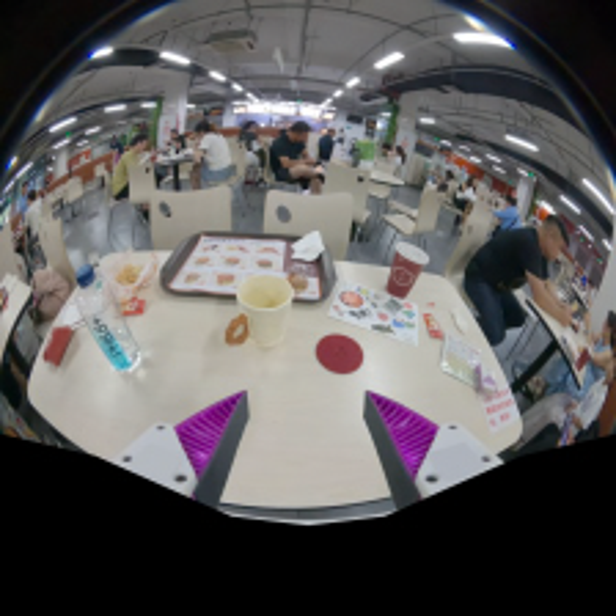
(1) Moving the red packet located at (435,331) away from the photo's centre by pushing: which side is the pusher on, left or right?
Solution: left
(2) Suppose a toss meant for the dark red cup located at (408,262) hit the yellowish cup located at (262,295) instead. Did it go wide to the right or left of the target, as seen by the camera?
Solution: left
